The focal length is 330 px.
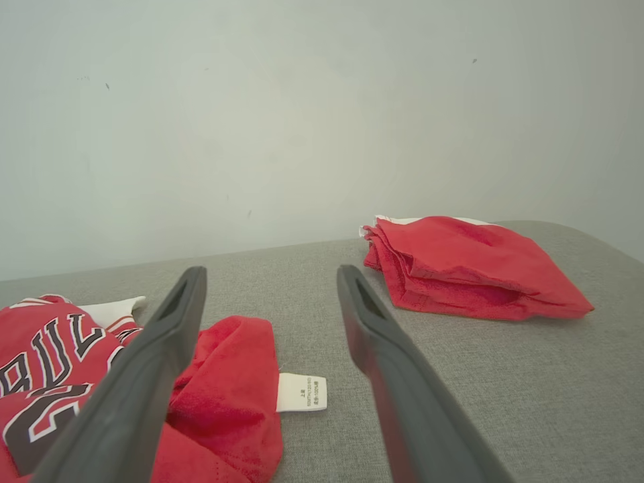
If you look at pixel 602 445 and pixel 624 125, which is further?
pixel 624 125

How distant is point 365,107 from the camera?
0.520 metres

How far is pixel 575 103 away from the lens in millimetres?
541

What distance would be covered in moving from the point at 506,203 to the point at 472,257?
1.222 feet

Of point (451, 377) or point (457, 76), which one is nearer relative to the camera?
point (451, 377)

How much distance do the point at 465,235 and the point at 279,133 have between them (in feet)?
1.066

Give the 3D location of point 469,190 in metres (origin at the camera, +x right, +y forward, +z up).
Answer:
(0.248, 0.590, 0.087)

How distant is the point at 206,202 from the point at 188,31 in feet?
0.861

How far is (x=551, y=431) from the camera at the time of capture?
0.642 ft

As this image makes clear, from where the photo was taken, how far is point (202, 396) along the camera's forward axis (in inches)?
7.13

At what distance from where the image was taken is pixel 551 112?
54.5 centimetres

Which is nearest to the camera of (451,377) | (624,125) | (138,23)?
(451,377)

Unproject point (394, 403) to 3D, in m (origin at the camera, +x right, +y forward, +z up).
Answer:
(0.014, 0.068, -0.033)

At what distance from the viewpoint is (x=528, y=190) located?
23.49 inches

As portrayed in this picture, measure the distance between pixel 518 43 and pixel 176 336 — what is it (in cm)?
61.5

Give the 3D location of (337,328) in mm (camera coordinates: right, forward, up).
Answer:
(12, 275, -72)

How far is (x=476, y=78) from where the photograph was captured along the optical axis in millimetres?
516

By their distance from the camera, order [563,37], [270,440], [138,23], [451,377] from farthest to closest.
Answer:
1. [563,37]
2. [138,23]
3. [451,377]
4. [270,440]

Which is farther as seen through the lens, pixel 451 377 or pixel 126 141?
pixel 126 141

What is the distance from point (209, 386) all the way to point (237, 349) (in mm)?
31

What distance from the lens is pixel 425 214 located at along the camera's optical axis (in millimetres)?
602

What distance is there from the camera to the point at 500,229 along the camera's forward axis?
355 mm

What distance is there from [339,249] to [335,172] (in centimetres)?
18.6
